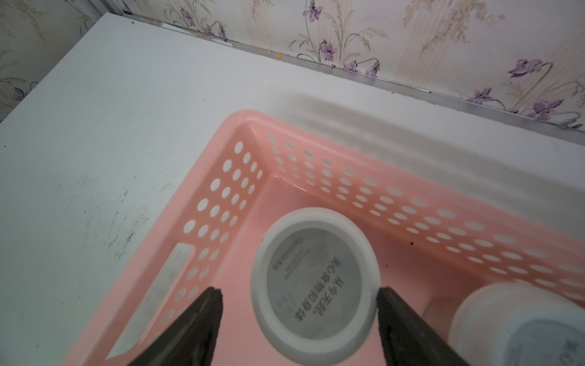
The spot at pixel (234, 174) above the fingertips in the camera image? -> yes
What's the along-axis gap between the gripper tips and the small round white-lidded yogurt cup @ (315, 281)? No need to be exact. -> approximately 1 centimetre
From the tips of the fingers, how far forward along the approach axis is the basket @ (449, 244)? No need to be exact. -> approximately 5 centimetres
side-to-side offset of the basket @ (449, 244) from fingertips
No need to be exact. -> right: 11 centimetres
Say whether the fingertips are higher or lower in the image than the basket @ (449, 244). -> lower
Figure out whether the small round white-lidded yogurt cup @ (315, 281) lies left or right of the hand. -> right
